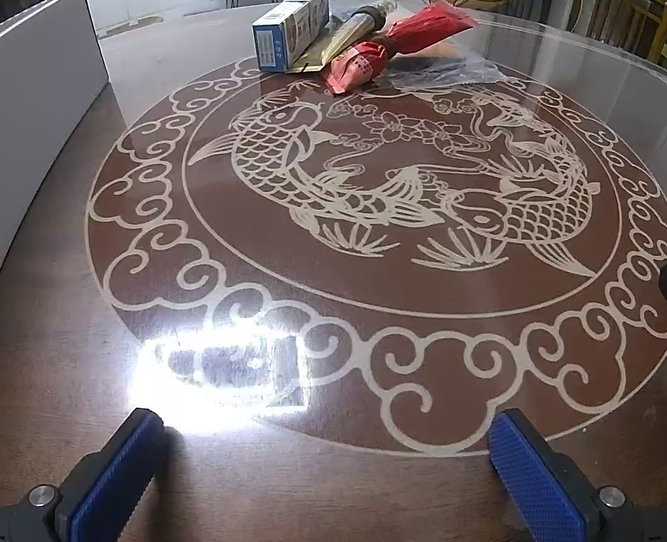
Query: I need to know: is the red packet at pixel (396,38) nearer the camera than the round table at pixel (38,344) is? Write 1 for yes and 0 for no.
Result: 0
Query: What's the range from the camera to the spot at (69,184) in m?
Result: 0.186
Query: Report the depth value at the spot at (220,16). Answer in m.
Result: 0.387
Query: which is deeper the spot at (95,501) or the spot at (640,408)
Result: spot at (640,408)
